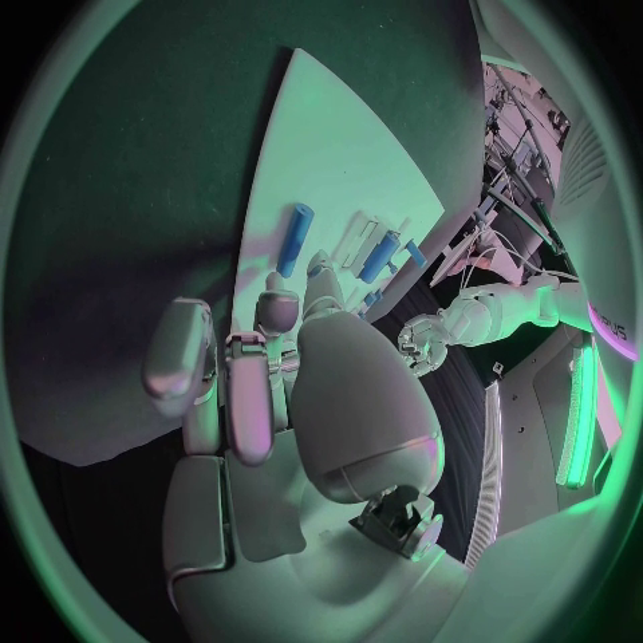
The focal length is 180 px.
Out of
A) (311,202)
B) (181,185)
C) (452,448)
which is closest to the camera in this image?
(181,185)

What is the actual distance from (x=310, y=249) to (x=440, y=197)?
263mm

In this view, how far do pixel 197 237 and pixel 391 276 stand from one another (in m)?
0.382

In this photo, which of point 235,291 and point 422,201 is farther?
point 422,201

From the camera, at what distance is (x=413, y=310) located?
5.331 feet

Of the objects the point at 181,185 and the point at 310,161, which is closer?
the point at 181,185

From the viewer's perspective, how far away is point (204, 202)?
83 mm

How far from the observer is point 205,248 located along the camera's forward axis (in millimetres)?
104

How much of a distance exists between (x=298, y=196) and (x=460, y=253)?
170.6cm

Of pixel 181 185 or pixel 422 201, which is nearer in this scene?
pixel 181 185

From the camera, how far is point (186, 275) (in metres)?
0.107

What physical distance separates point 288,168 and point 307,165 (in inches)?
0.52

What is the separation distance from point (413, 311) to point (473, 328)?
142.4 centimetres

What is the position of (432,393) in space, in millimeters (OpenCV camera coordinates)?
(915, 460, 1211)

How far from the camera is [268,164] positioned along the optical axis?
0.086 metres

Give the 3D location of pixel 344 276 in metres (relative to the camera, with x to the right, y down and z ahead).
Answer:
(0.039, -0.049, 0.245)

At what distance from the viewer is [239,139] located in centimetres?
7.0

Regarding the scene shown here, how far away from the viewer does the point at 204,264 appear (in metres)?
0.111

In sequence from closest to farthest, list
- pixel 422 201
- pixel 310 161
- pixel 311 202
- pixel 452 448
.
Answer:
pixel 310 161
pixel 311 202
pixel 422 201
pixel 452 448

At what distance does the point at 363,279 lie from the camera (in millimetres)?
221

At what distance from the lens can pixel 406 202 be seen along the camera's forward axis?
0.639ft

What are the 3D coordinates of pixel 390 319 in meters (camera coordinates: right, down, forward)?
(0.587, -0.008, 1.358)

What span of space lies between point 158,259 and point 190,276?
2.7 centimetres
